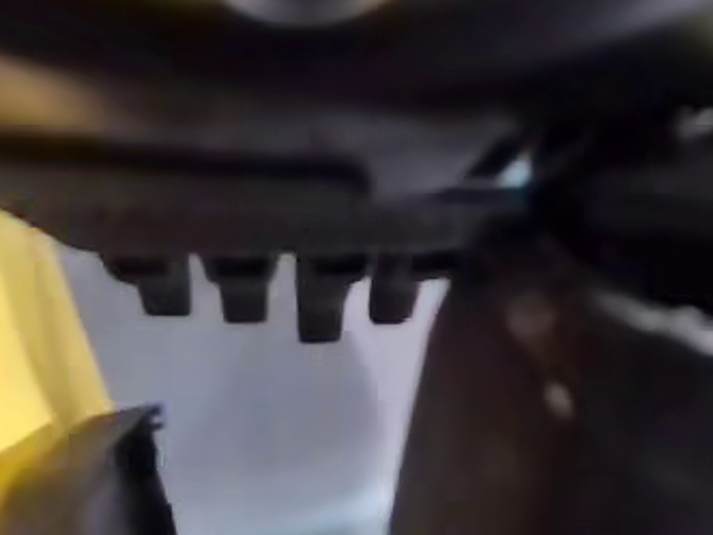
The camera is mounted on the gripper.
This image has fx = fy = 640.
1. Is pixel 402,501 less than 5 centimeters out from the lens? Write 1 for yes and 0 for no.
0
